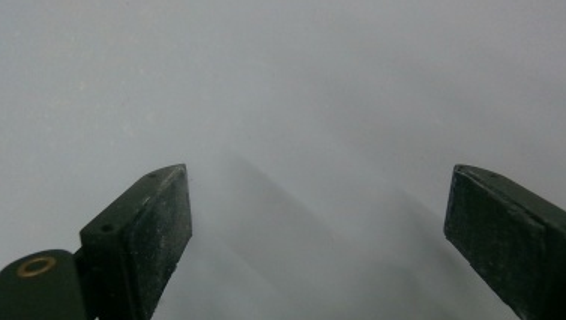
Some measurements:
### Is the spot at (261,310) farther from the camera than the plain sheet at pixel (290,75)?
no

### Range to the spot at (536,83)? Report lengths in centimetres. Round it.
roughly 13 cm

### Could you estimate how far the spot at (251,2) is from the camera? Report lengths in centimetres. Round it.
roughly 15 cm

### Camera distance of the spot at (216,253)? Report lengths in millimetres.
roughly 115 mm

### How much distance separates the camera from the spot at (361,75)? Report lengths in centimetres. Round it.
roughly 14 cm

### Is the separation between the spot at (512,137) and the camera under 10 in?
yes

